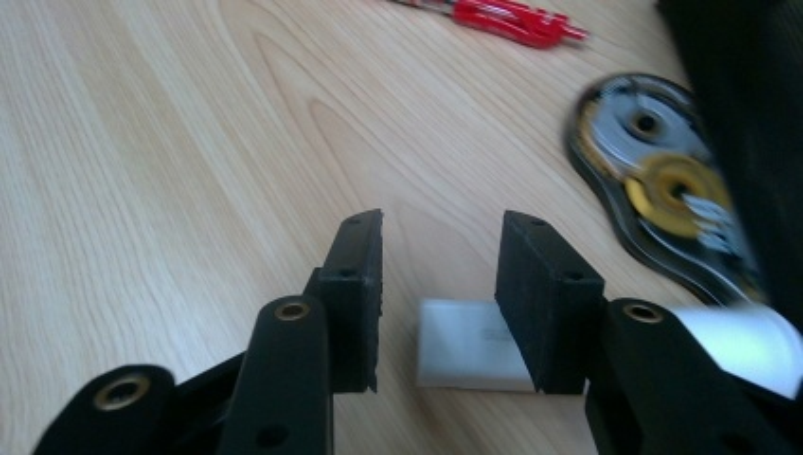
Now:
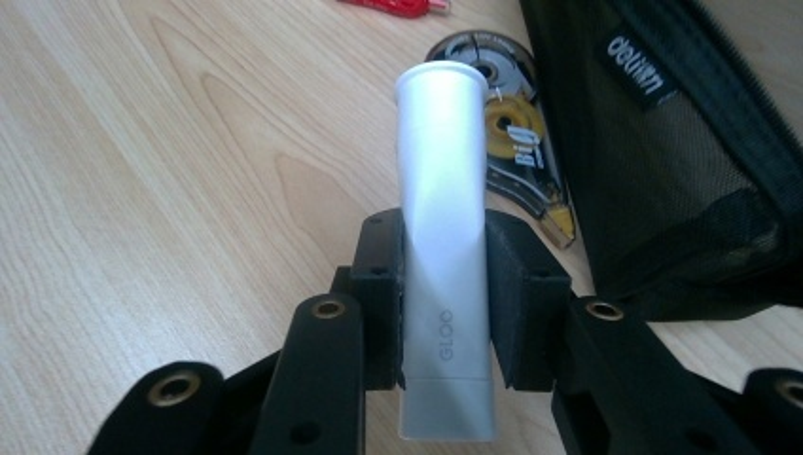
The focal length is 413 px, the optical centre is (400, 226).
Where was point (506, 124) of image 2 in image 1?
[681, 191]
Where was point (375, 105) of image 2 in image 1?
[508, 150]
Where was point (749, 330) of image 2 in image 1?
out of view
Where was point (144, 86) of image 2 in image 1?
[247, 109]
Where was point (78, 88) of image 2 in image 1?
[177, 107]
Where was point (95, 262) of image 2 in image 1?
[189, 320]
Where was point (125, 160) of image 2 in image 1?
[225, 195]
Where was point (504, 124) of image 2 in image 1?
[678, 191]
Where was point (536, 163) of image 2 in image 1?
[730, 250]
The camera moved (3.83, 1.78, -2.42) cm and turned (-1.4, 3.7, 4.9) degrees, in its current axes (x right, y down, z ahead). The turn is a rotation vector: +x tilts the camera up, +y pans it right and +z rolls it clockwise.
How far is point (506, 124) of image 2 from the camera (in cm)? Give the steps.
In image 1: (681, 191)
Lens distortion: small
Corrected for the turn = (681, 191) rotated by (1.4, -3.7, -4.9) degrees = (640, 161)
Shift in x = 640 - 506 = 134 px
Pixels from centre = 640 - 400 = 240 px
Depth = (focal length * move right - pixels from centre * move ahead) / shift = (413 * 3.83 - 240 * (-2.42)) / 134 = (1581.79 - (-580.8)) / 134 = 2162.59 / 134 = 16.1 cm
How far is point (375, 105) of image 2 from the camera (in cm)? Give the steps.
In image 1: (508, 150)
Lens distortion: small
Corrected for the turn = (508, 150) rotated by (1.4, -3.7, -4.9) degrees = (473, 133)
Shift in x = 473 - 375 = 98 px
Pixels from centre = 473 - 400 = 73 px
Depth = (focal length * move right - pixels from centre * move ahead) / shift = (413 * 3.83 - 73 * (-2.42)) / 98 = (1581.79 - (-176.66)) / 98 = 1758.45 / 98 = 17.9 cm
